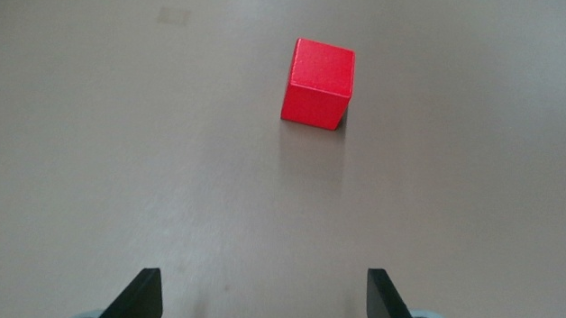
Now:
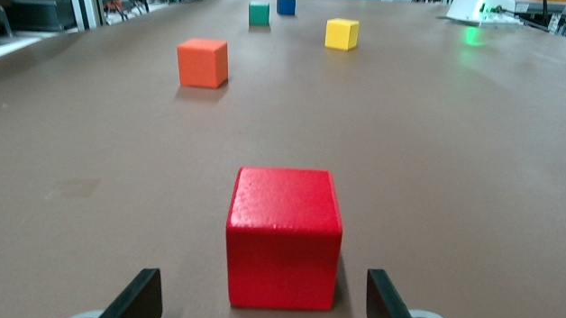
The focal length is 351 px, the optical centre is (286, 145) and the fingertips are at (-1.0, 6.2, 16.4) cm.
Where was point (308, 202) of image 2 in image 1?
[336, 73]
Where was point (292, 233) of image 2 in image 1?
[323, 92]
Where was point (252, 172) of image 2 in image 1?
[305, 43]
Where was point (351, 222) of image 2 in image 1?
[359, 80]
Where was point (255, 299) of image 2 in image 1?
[295, 117]
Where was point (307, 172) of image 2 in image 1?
[339, 50]
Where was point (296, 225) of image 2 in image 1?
[326, 88]
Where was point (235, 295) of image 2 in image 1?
[285, 114]
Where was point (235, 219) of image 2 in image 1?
[293, 78]
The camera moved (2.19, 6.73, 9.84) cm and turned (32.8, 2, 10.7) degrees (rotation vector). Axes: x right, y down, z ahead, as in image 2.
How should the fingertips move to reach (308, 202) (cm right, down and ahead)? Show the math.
Match in image 1: (336, 73)
Lens distortion: small
Corrected for the turn = (336, 73) rotated by (-32.8, -2, -10.7) degrees = (330, 272)
Parallax in y = 272 - 202 = 70 px
Pixels from centre = 272 - 145 = 127 px
Depth = (focal length * move down - pixels from centre * move ahead) / parallax = (351 * 6.73 - 127 * 9.84) / 70 = (2362.23 - 1249.68) / 70 = 1112.55 / 70 = 15.9 cm
Right of the camera = (x - centre x) * depth / focal length = (308 - 286) * 15.9 / 351 = 1.0 cm
Down from the camera = (y - centre y) * depth / focal length = (202 - 145) * 15.9 / 351 = 2.6 cm
From the fingertips = (right, down, depth) - fingertips = (1.0, 2.6, 15.9) - (-1.0, 6.2, 16.4) = (2.0, -3.6, -0.5) cm
Is that point where the fingertips would close? no
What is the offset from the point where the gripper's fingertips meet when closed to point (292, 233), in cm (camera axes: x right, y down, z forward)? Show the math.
Match in image 1: (323, 92)
Lens distortion: small
Corrected for the turn = (323, 92) rotated by (-32.8, -2, -10.7) degrees = (322, 296)
Parallax in y = 296 - 233 = 63 px
Pixels from centre = 296 - 145 = 151 px
Depth = (focal length * move down - pixels from centre * move ahead) / parallax = (351 * 6.73 - 151 * 9.84) / 63 = (2362.23 - 1485.84) / 63 = 876.39 / 63 = 13.9 cm
Right of the camera = (x - centre x) * depth / focal length = (292 - 286) * 13.9 / 351 = 0.2 cm
Down from the camera = (y - centre y) * depth / focal length = (233 - 145) * 13.9 / 351 = 3.5 cm
From the fingertips = (right, down, depth) - fingertips = (0.2, 3.5, 13.9) - (-1.0, 6.2, 16.4) = (1.2, -2.7, -2.5) cm
Is that point where the fingertips would close? no
